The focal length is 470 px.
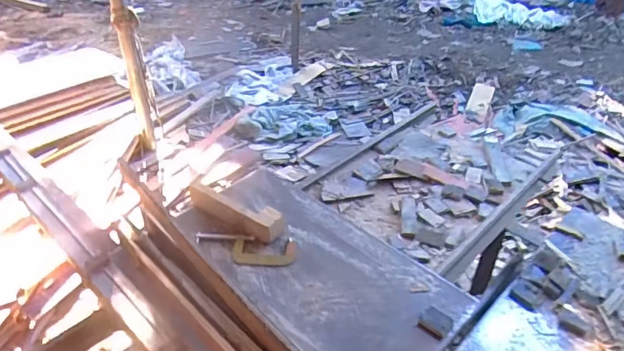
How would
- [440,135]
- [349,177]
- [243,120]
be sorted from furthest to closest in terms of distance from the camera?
[243,120], [440,135], [349,177]

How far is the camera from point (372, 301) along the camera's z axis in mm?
1002

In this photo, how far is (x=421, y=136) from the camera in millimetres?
1615

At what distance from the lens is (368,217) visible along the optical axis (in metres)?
1.334

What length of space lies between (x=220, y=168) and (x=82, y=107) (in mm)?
871

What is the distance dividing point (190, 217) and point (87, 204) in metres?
1.270

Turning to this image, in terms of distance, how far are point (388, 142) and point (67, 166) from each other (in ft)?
5.434

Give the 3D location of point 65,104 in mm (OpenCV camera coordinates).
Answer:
(-1329, -380, 2531)

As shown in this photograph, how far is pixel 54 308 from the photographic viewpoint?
1.825 m

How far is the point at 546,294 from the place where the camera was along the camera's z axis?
101.4 cm

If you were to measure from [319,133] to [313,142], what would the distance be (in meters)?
0.103

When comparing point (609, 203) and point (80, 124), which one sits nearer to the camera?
point (609, 203)

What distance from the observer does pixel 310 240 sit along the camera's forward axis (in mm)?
1143

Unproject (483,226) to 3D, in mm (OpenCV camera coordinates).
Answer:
(464, 139, 1271)

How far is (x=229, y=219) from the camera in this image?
1.149 m

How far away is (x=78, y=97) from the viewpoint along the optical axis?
2639mm

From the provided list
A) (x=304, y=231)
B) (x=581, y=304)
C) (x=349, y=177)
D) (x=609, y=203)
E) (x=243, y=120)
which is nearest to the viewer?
(x=581, y=304)

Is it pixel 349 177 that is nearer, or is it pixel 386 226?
pixel 386 226

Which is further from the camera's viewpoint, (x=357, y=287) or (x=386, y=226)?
(x=386, y=226)

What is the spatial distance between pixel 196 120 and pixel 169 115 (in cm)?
18.4

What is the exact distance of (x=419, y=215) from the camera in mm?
1327

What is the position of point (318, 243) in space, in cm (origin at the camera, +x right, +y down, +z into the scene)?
(1.6, 16.5, 113.2)

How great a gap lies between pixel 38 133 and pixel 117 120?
400 mm
